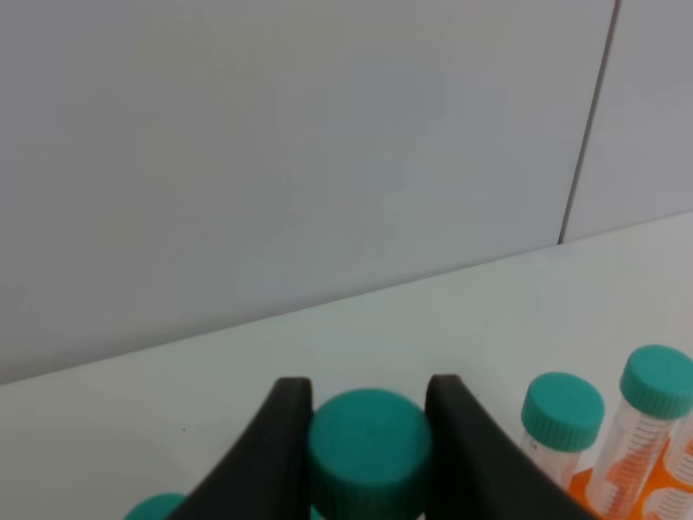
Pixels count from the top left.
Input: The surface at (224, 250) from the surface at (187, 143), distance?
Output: Around 2.7in.
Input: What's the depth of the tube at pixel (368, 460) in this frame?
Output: Around 3.9in.
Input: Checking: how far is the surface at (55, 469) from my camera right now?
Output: Around 11.6in.
